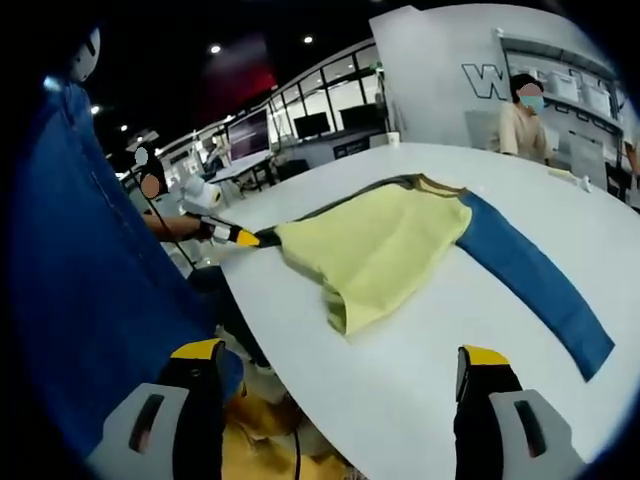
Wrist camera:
1. Order the surface at (370, 399) and the surface at (276, 254) by distance to the camera: which is closest?
the surface at (370, 399)
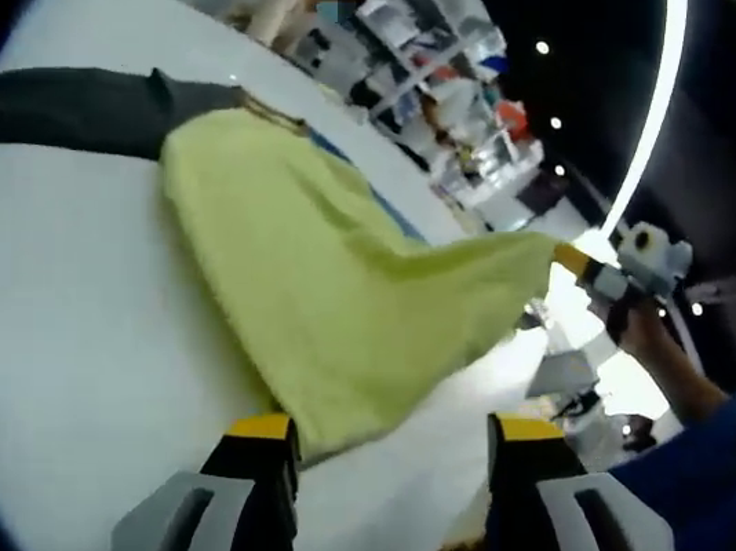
2. Order the surface at (423, 358) and the surface at (512, 360) by distance to the camera: which is closest?
the surface at (423, 358)
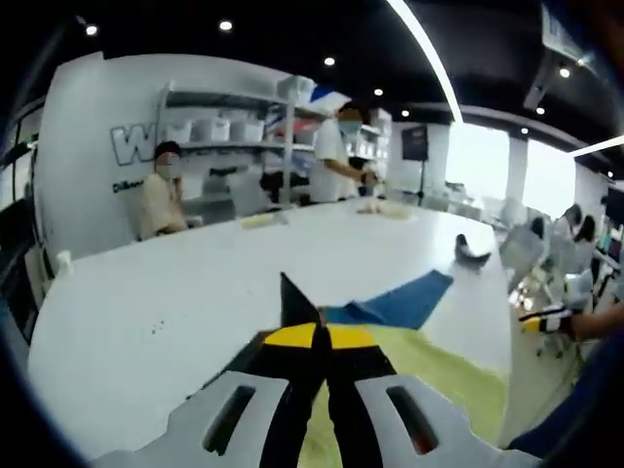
3. Order the surface at (232, 108) and the surface at (469, 236) by distance to the camera: which is closest?
the surface at (469, 236)
